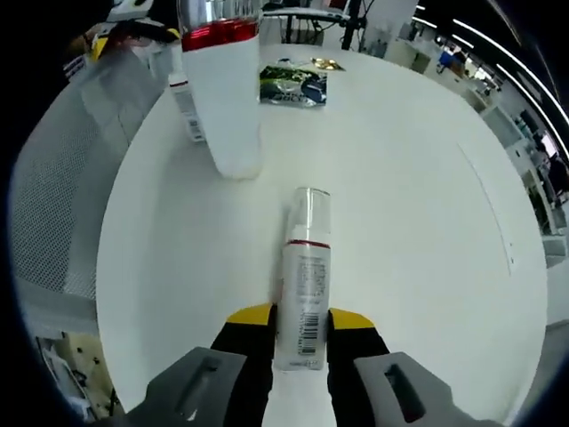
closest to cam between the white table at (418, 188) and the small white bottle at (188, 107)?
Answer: The small white bottle sits closer.
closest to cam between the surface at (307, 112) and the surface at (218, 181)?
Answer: The surface at (218, 181) sits closer.
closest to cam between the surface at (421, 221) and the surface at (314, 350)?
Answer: The surface at (314, 350) sits closer.
